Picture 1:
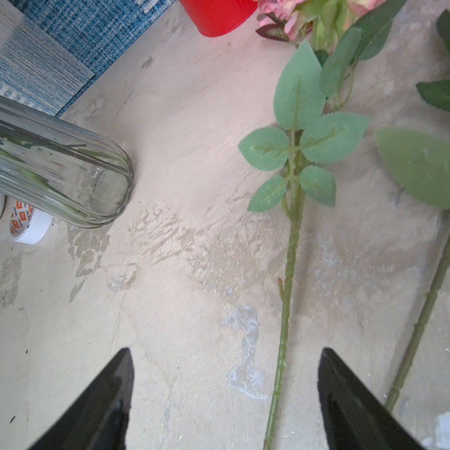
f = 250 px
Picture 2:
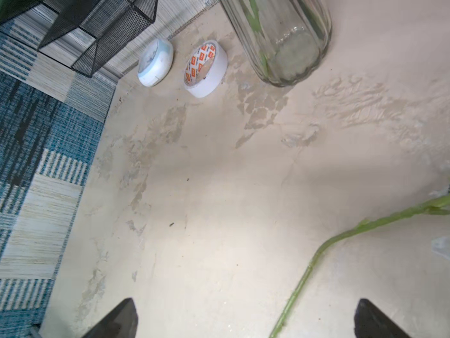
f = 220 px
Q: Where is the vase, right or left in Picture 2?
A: Right.
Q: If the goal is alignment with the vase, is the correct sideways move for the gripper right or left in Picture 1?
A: Left.
